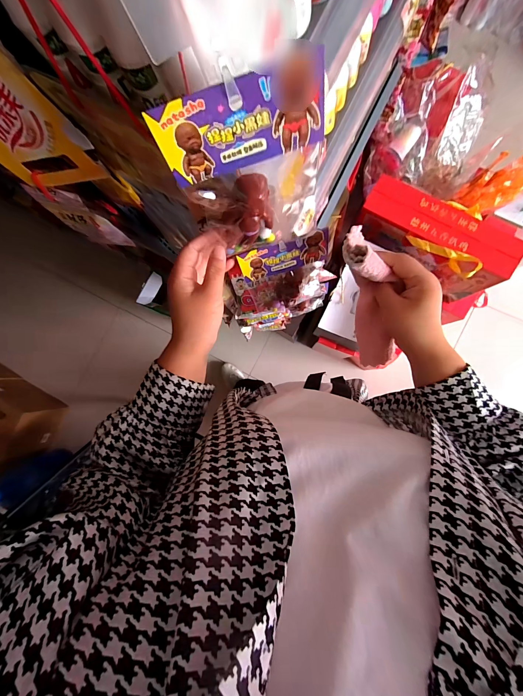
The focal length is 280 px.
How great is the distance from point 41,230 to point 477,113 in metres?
2.34

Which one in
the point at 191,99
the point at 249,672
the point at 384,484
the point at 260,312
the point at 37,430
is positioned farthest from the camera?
the point at 37,430

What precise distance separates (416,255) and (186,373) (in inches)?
34.36

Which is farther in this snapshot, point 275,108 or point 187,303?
point 187,303

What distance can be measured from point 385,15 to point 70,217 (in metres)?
0.72

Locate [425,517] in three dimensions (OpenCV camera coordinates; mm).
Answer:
(115, 120, 200)

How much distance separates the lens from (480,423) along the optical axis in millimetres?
309

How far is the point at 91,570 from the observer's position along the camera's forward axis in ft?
0.57

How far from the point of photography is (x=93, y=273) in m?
2.15

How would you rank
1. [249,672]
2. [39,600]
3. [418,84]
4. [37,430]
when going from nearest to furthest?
[249,672] → [39,600] → [418,84] → [37,430]

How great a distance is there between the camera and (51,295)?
209.8 centimetres

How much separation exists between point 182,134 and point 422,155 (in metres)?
1.41

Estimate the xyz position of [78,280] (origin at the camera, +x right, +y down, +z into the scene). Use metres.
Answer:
(-1.373, -0.507, 2.132)

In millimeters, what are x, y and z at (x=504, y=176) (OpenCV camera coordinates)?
(732, -516, 856)

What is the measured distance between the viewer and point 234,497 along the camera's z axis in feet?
0.65

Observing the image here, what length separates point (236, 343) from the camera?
4.650 ft

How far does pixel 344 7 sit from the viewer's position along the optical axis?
1.013ft

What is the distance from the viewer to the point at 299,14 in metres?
0.28

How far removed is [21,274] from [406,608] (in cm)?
251.3

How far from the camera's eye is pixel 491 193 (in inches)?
34.58

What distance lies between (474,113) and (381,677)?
1.30 m

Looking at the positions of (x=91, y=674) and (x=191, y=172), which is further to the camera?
(x=191, y=172)
